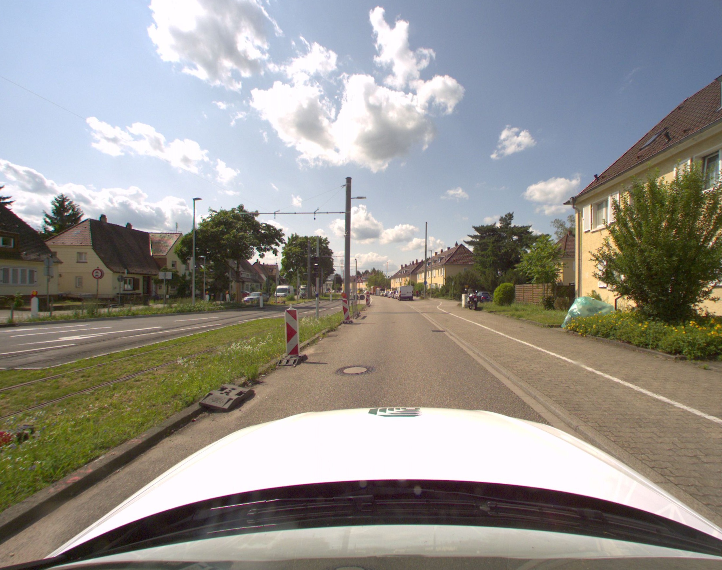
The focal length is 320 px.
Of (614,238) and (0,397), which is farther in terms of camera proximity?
(614,238)

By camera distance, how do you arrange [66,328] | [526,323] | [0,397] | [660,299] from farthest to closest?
1. [66,328]
2. [526,323]
3. [660,299]
4. [0,397]

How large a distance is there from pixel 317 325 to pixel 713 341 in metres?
11.6

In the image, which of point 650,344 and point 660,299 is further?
point 660,299

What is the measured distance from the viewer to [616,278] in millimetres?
8682

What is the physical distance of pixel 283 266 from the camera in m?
61.3

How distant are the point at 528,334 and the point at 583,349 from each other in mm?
2768

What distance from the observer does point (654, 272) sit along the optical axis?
7244 millimetres

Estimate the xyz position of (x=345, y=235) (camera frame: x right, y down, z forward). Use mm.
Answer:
(-1032, -3620, 23751)

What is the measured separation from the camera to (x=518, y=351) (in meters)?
7.16

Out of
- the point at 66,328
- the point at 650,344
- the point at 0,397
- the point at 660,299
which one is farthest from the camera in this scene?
the point at 66,328

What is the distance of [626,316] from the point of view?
28.2ft

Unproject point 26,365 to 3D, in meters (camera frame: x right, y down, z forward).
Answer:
(-7.64, 1.83, 8.06)

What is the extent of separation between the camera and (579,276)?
52.8ft

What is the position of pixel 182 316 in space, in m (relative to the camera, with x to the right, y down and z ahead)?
(-12.33, 2.15, 23.44)

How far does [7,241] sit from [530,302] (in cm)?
4095

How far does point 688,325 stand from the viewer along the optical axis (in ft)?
21.5

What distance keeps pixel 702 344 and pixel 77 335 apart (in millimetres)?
18588

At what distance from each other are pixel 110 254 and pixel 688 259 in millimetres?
47085

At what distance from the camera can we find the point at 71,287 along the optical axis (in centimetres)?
3627

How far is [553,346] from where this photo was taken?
7752mm

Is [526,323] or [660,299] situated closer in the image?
[660,299]

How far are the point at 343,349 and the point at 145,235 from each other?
49143 millimetres
